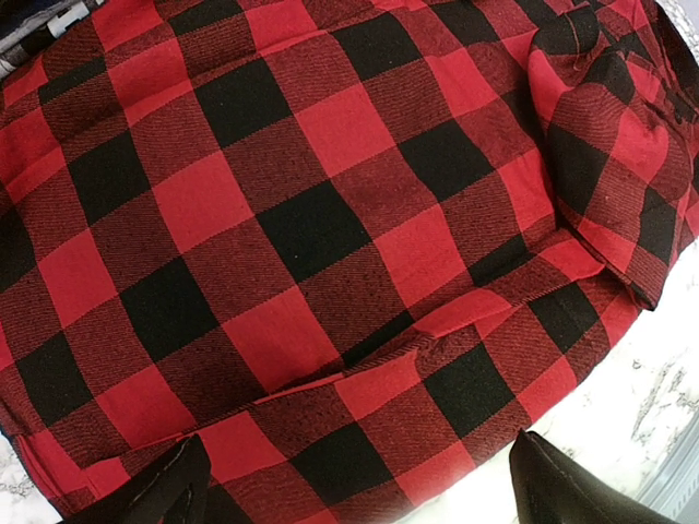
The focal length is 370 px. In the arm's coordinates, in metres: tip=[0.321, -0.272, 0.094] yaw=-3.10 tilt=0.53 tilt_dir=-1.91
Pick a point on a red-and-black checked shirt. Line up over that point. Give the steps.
Red-and-black checked shirt: at (331, 239)
Going straight down, the gripper lands at: (328, 398)
Gap right in the image ≈ 0.005 m
Gap up in the image ≈ 0.073 m
Image right, in the arm's axes = (cos(yaw), sin(yaw)) = (cos(-3.10), sin(-3.10)) = (-0.999, -0.042)
Image up, in the arm's axes = (-sin(yaw), cos(yaw)) = (0.042, -0.999)
Move = gap right · image right + gap up · image up = 0.005 · (-0.999, -0.042) + 0.073 · (0.042, -0.999) = (-0.002, -0.073) m
Goal = tip + move = (0.321, -0.272) + (-0.002, -0.073) = (0.319, -0.345) m
Distance to move = √((-0.002)² + (-0.073)²) = 0.073 m
Lined up before the move (within 0.02 m)? 0.073 ≥ 0.02, so no
